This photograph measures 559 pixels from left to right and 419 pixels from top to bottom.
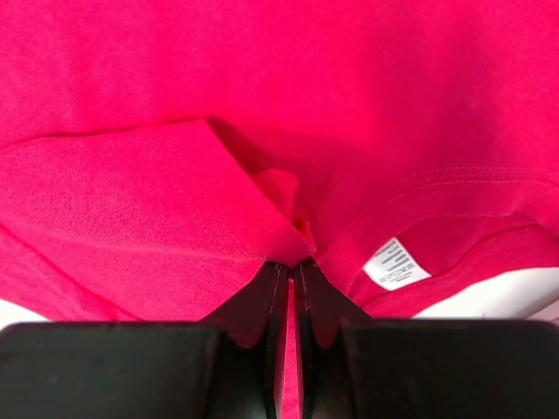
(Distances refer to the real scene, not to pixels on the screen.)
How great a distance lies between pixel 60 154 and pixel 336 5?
12.3 cm

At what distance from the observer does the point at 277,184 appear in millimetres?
171

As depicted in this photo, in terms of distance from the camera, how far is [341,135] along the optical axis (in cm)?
16.2

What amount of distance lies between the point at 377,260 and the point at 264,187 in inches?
2.81

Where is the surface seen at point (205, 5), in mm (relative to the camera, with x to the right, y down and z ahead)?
(-26, -71, 134)

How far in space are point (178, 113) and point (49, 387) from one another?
5.38 inches

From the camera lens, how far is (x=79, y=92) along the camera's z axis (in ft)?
0.490

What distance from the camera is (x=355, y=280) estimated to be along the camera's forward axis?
0.204 meters

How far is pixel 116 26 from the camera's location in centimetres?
13.7

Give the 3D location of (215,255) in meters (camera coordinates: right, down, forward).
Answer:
(-0.028, 0.020, 0.171)

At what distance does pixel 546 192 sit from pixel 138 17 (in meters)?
0.186

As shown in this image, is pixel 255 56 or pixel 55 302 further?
pixel 55 302

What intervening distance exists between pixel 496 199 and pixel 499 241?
0.034m

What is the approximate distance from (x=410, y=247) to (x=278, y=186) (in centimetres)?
7.5

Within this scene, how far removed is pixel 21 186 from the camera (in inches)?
6.50

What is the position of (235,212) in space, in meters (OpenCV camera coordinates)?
(-0.018, 0.001, 0.157)

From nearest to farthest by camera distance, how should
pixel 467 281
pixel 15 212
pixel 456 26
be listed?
pixel 456 26 → pixel 15 212 → pixel 467 281

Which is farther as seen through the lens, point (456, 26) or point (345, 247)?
point (345, 247)

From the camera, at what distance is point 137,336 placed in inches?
1.31

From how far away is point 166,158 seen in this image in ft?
0.512

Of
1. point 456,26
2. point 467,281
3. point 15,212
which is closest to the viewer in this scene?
point 456,26

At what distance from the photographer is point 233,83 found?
14.9 cm

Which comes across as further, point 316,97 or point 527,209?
point 527,209
